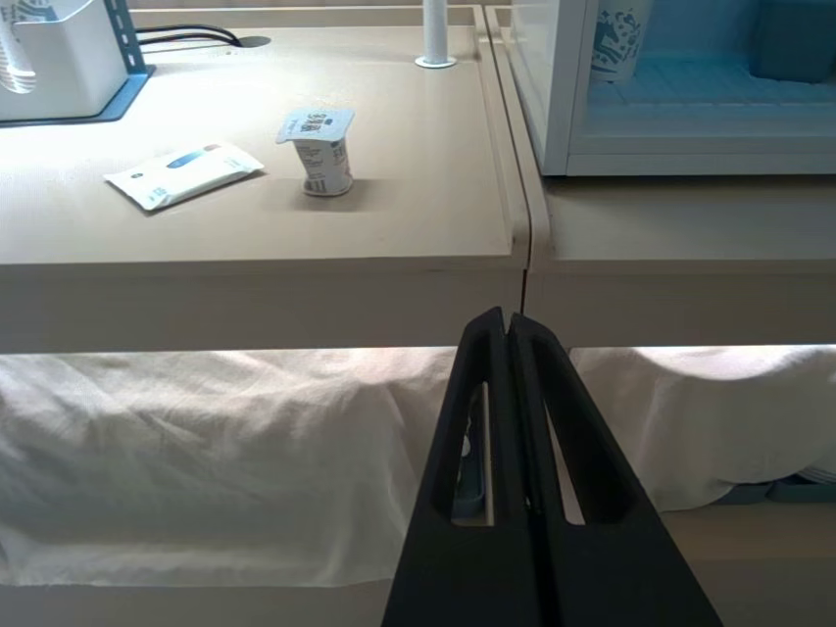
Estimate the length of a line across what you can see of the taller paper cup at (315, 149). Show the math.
Real size ~ 7.5 cm
Endpoints: (315, 109), (315, 195)
Size in pixels = 195 - 109 = 86 px
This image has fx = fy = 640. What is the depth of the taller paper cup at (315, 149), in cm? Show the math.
Distance from the camera = focal length * real size / size in pixels = 640 * 7.5 / 86 = 55.8 cm
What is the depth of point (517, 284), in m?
0.540
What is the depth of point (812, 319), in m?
0.566
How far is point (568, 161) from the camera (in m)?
0.579
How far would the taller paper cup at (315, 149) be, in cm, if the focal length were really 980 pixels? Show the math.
Distance from the camera = focal length * real size / size in pixels = 980 * 7.5 / 86 = 85.5 cm
